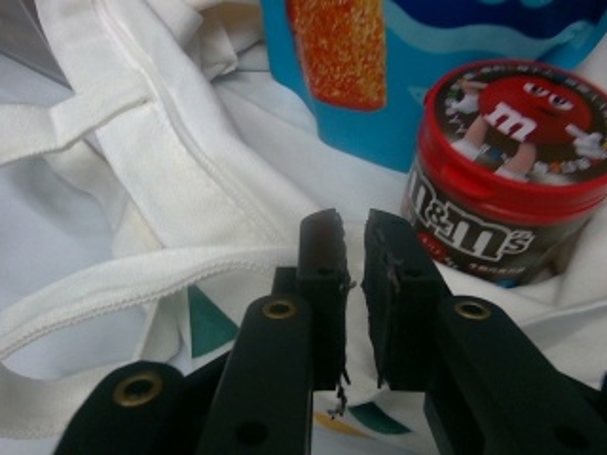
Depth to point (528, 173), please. 0.117m.
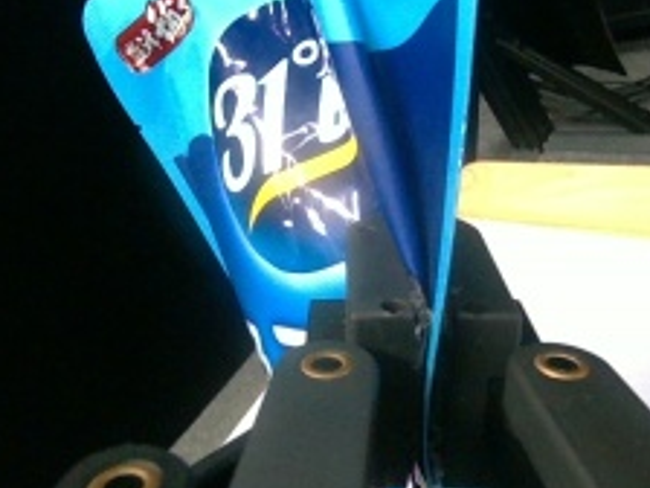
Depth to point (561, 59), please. 1.328m.
